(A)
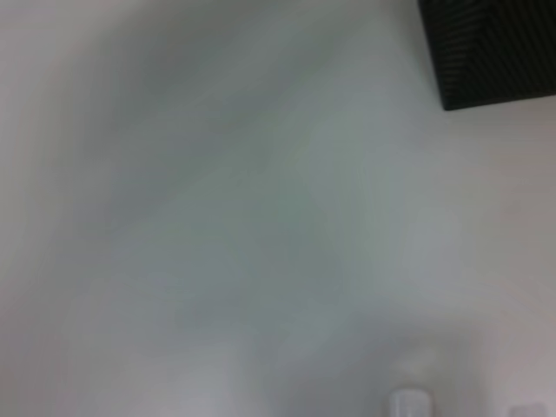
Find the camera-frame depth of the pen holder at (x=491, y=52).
186 millimeters
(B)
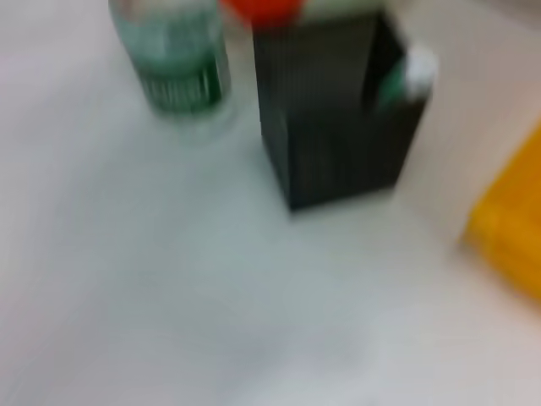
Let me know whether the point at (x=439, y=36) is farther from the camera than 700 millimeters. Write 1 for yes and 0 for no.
0
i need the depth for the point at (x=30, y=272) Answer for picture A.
226 millimeters
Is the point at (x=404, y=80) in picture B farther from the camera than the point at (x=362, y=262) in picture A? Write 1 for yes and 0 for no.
1
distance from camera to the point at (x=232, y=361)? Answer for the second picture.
284 millimeters
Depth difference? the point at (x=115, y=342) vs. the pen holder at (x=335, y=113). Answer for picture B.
52 millimeters
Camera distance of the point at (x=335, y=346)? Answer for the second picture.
285 millimeters
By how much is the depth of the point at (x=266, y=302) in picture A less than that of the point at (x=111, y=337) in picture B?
80 millimeters
